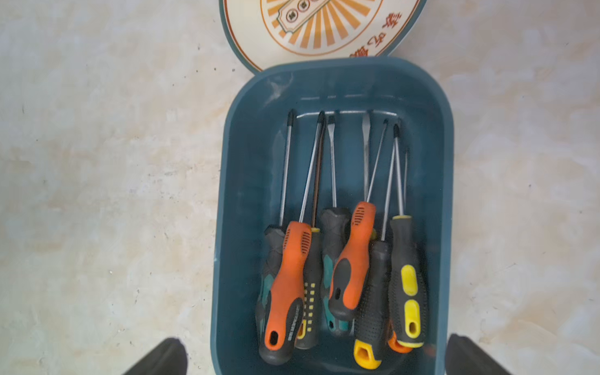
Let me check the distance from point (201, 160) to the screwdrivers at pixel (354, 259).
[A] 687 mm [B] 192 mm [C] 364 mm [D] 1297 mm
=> [B]
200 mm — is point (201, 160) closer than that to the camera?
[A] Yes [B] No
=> [B]
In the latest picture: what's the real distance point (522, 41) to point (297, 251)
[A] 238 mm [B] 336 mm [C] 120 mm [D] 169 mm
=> [A]
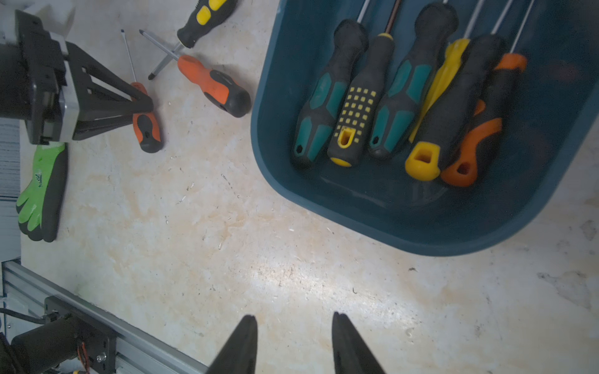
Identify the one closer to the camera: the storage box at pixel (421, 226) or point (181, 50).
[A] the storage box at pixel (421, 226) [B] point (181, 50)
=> [A]
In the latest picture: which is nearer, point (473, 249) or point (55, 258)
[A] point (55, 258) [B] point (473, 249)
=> [B]
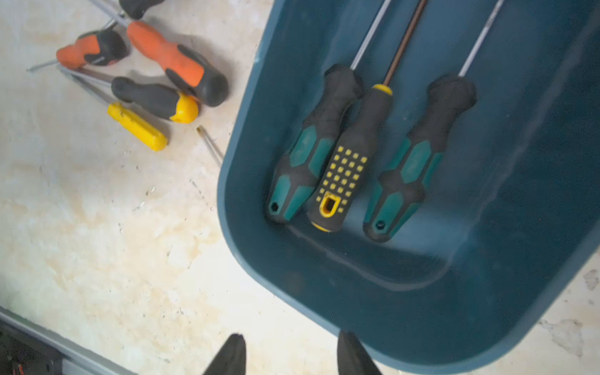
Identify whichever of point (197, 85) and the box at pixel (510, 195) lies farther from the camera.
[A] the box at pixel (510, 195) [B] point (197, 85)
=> [B]
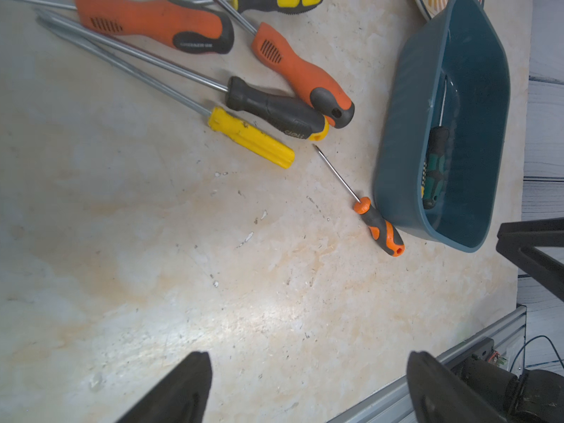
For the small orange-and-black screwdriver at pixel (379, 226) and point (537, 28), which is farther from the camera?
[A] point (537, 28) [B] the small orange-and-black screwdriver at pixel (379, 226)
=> [A]
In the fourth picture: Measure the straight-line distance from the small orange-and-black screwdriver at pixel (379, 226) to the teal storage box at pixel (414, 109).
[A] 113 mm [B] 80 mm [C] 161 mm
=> [A]
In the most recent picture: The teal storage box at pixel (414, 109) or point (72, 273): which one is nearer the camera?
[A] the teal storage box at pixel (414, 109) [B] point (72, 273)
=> [B]
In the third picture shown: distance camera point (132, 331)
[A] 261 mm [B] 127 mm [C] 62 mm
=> [A]
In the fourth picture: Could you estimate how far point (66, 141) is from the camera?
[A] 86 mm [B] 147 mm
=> [B]
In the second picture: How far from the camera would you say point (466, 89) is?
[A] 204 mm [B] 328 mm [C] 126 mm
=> [C]
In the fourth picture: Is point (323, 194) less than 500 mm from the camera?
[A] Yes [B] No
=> [A]
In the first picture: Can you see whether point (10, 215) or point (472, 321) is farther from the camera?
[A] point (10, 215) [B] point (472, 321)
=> [A]
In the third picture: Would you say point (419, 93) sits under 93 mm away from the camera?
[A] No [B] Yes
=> [A]
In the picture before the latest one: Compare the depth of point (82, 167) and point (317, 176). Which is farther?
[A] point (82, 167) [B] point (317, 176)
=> [A]
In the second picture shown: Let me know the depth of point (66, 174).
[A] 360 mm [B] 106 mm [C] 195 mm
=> [A]
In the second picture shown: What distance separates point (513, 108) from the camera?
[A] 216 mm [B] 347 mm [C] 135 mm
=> [C]
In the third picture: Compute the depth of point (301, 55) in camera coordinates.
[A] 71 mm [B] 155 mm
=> [B]
